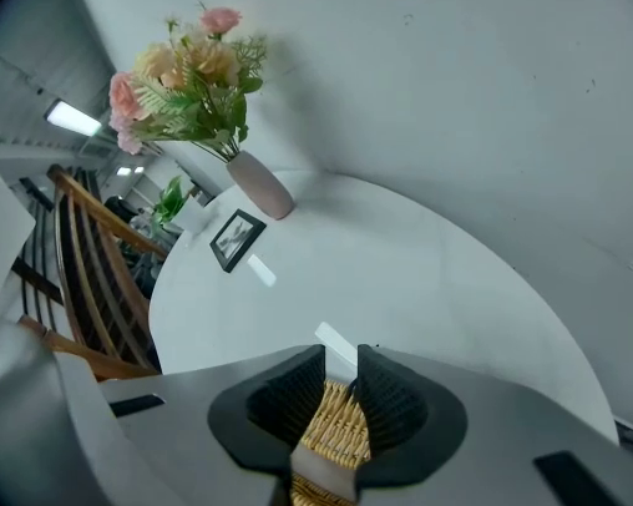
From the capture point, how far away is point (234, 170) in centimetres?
27.9

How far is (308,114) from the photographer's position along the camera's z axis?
0.239 m

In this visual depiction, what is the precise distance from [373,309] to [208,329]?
0.924 ft

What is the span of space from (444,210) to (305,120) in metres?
0.238

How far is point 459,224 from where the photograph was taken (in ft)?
0.663

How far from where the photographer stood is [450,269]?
148mm

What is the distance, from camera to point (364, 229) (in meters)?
0.230

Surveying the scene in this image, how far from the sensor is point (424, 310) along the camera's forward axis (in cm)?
14.4

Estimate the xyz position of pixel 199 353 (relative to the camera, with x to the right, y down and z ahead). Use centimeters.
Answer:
(-20.1, 16.7, 27.6)

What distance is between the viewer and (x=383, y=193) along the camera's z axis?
247 mm

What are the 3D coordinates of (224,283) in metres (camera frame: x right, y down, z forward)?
(-0.172, 0.056, 0.339)

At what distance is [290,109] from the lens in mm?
253

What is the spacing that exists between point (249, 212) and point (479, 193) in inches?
17.42

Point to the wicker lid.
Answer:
(334, 424)

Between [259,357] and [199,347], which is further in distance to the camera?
[199,347]

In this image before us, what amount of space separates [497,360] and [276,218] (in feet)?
1.198

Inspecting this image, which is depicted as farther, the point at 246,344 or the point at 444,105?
the point at 246,344

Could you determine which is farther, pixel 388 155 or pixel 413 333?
pixel 388 155
